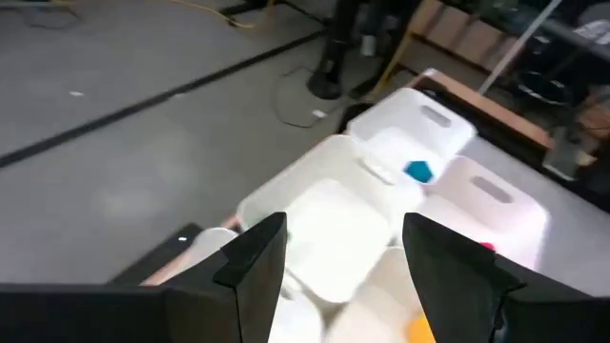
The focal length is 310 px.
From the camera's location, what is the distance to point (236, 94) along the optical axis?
1.95 meters

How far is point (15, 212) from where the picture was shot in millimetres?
1194

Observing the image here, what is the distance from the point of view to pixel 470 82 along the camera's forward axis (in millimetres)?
2768

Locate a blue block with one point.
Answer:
(417, 171)

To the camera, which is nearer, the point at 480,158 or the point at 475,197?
the point at 475,197

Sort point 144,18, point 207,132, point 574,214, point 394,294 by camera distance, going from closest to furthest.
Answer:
point 394,294
point 574,214
point 207,132
point 144,18

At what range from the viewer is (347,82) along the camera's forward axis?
233.0 centimetres

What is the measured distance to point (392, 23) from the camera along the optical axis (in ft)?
7.48

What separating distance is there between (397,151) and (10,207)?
4.908 feet

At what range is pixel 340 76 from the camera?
7.092ft

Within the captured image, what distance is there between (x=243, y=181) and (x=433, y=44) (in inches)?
103.66

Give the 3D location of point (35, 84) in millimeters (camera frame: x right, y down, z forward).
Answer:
(-1483, -494, 1666)

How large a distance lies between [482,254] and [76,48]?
2.54m

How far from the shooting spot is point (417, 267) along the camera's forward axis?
0.09m

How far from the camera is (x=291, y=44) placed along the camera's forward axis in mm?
2520

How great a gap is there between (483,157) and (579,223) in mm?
184

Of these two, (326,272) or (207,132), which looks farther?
(207,132)

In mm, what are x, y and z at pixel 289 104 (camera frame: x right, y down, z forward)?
(-120, -456, 1997)
